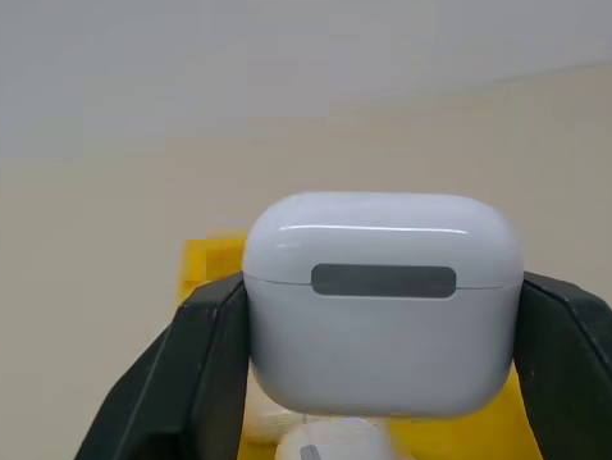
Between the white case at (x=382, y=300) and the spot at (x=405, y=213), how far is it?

About 1.5 cm.

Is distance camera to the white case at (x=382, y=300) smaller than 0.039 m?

No.

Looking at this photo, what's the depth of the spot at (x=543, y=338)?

About 7.9 cm.

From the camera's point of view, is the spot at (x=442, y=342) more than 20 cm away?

No.

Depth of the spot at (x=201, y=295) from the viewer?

About 8.7 cm.

